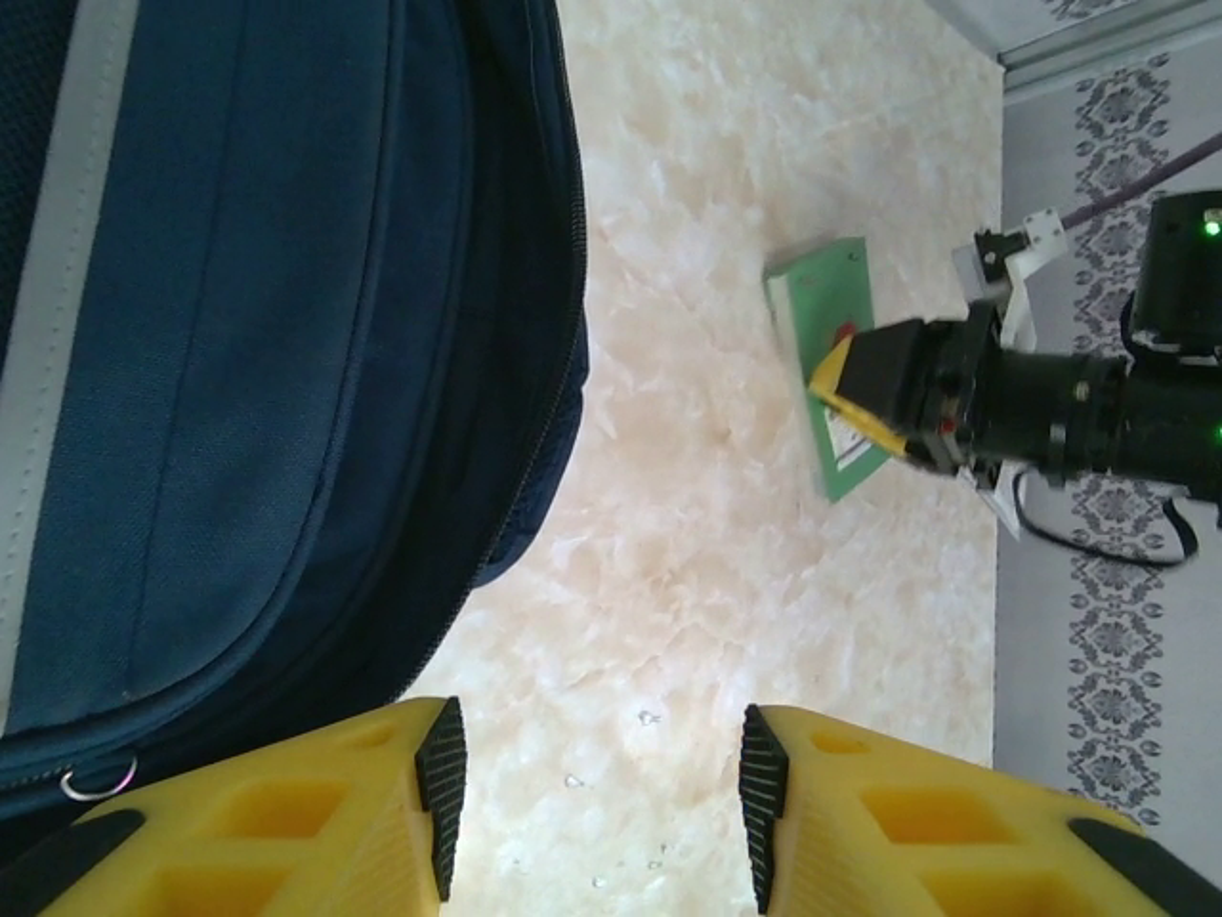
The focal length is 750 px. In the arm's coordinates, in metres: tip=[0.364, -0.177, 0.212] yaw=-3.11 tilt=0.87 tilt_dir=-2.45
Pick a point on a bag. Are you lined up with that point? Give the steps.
Bag: pixel (319, 524)
Going straight down, the gripper lands at: (279, 622)
Gap right in the image ≈ 0.005 m
Gap up in the image ≈ 0.023 m
Image right, in the arm's axes = (cos(yaw), sin(yaw)) = (cos(-3.11), sin(-3.11)) = (-1.000, -0.032)
Image up, in the arm's axes = (-sin(yaw), cos(yaw)) = (0.032, -1.000)
Move = gap right × image right + gap up × image up = 0.005 × (-1.000, -0.032) + 0.023 × (0.032, -1.000) = (-0.004, -0.023) m
Goal = tip + move = (0.364, -0.177) + (-0.004, -0.023) = (0.360, -0.200) m
Distance to move = √((-0.004)² + (-0.023)²) = 0.023 m
Lined up (within 0.02 m)? 0.023 ≥ 0.02, so no
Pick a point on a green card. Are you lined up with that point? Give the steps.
Green card: pixel (821, 304)
Going straight down, the gripper lands at: (279, 622)
Gap right in the image ≈ 0.353 m
Gap up in the image ≈ 0.150 m
Image right, in the arm's axes = (cos(yaw), sin(yaw)) = (cos(-3.11), sin(-3.11)) = (-1.000, -0.032)
Image up, in the arm's axes = (-sin(yaw), cos(yaw)) = (0.032, -1.000)
Move = gap right × image right + gap up × image up = 0.353 × (-1.000, -0.032) + 0.150 × (0.032, -1.000) = (-0.348, -0.161) m
Goal = tip + move = (0.364, -0.177) + (-0.348, -0.161) = (0.016, -0.338) m
Distance to move = √((-0.348)² + (-0.161)²) = 0.383 m
Lined up (within 0.02 m)? 0.383 ≥ 0.02, so no
